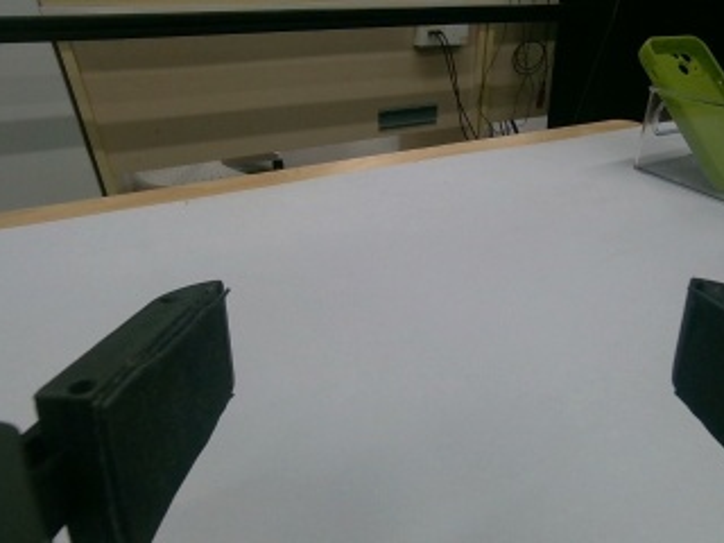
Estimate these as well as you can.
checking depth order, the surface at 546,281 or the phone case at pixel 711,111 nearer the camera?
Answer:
surface at 546,281
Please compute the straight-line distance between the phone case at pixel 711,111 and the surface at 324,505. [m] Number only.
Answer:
0.40
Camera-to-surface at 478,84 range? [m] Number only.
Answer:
1.62
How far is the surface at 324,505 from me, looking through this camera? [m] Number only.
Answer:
0.17
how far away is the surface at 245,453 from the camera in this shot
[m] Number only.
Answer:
0.19
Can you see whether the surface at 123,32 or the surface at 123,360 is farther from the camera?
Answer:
surface at 123,32
